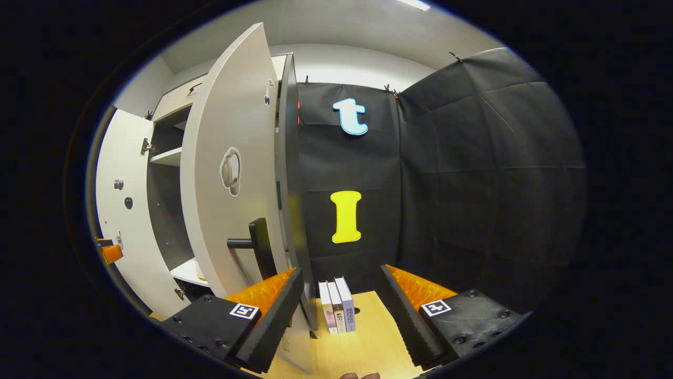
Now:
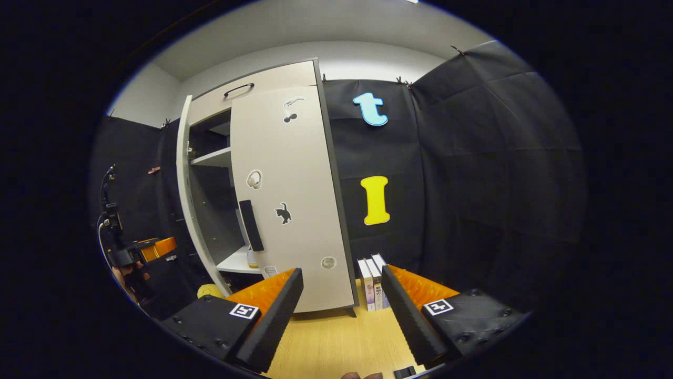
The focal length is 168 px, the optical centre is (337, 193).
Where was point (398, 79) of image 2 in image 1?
[386, 87]
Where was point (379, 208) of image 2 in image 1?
[349, 225]
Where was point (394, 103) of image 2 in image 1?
[378, 112]
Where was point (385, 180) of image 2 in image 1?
[358, 195]
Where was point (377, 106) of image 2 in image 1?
[358, 114]
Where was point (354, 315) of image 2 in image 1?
[315, 336]
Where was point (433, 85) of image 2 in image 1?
[423, 93]
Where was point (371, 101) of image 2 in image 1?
[353, 108]
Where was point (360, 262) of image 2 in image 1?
[322, 285]
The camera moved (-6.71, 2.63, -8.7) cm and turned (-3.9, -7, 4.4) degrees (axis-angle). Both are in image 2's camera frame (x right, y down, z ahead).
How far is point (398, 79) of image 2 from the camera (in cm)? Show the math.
Same point in image 1: (386, 87)
Lens distortion: too large to triangulate
Depth by eye ≈ 95.7 cm
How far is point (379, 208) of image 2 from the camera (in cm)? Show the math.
Same point in image 1: (349, 225)
Lens distortion: small
With the camera's turn undone = (349, 225) rotated by (3.9, 7, -4.4) degrees = (372, 212)
Parallax in x = 372 - 379 = -7 px, too small to triangulate
Depth by eye ≈ 101.5 cm
